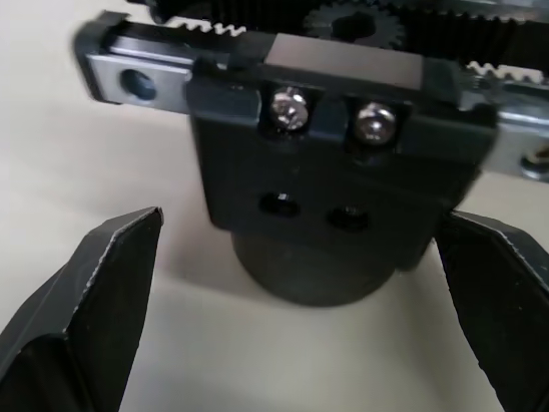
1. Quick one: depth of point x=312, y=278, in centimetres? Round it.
9 cm.
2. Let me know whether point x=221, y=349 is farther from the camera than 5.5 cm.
Yep.
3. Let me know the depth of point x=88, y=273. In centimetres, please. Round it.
6 cm.
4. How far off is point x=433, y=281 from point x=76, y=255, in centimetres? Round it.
8 cm.
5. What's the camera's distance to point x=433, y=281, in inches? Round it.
4 in.
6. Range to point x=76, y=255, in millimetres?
70 mm.
